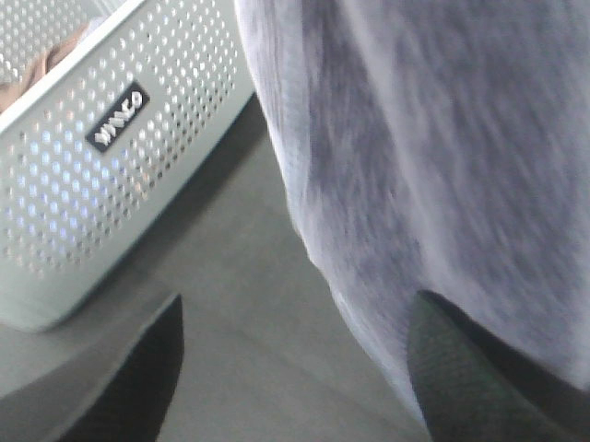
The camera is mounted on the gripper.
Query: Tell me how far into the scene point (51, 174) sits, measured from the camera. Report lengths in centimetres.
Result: Roughly 31.6 centimetres from the viewpoint.
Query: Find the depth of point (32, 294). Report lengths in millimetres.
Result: Around 343 millimetres.
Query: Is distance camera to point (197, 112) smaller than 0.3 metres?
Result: nope
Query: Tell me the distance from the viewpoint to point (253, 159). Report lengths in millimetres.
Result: Point (253, 159) sits about 429 millimetres away.
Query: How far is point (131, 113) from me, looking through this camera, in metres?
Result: Around 0.353 metres.
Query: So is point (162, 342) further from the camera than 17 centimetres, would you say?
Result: nope
